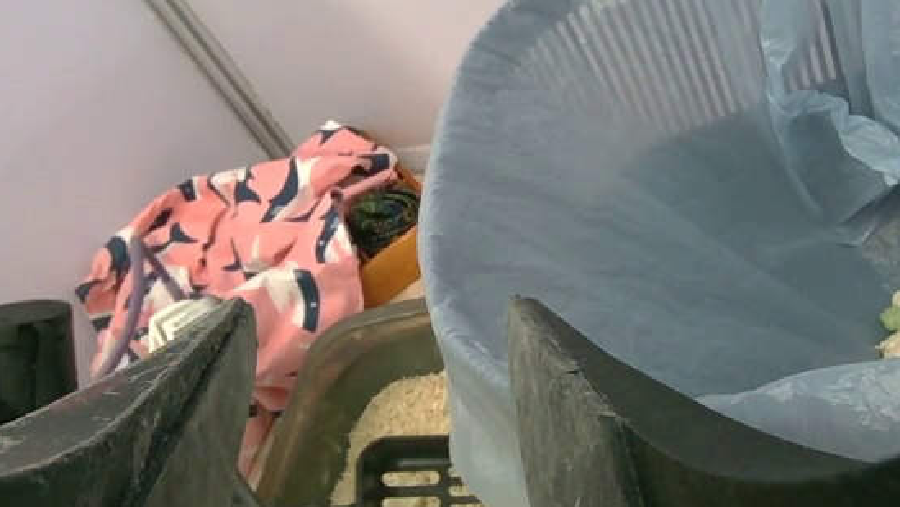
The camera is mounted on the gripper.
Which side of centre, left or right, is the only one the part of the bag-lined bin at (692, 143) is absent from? Left.
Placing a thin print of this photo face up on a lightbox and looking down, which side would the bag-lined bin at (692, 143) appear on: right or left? Right.
